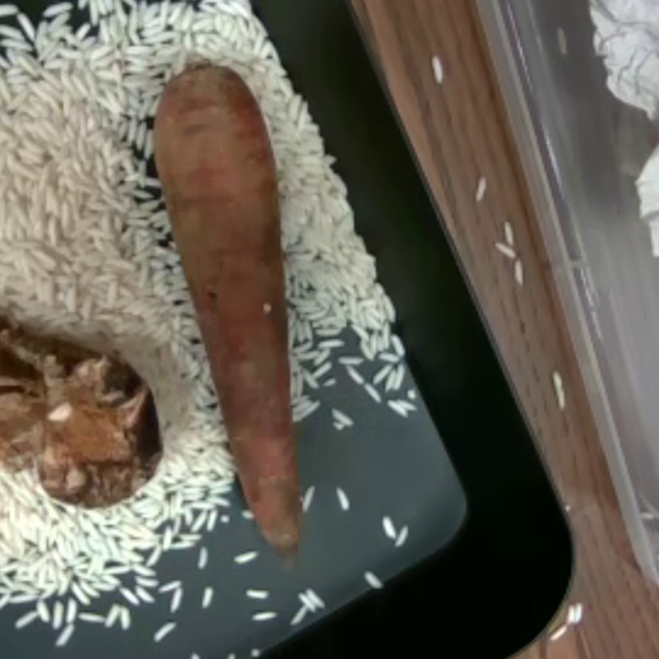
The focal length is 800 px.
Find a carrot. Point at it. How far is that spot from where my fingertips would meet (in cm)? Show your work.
Where the fingertips would meet: at (291, 612), depth ≈ 9.5 cm
Carrot: at (213, 142), depth ≈ 17.3 cm
Ahead = object depth - fingertip depth = 17.3 - 9.5 = 7.8 cm
Right of the fingertips ≈ -1.8 cm
Down from the fingertips ≈ -7.5 cm
Distance = sqrt(ahead^2 + right^2 + down^2) = sqrt(7.8^2 + (-1.8)^2 + (-7.5)^2) = 11.0 cm
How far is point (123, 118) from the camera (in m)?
0.19
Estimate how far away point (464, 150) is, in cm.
21.7
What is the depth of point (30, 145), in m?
0.18
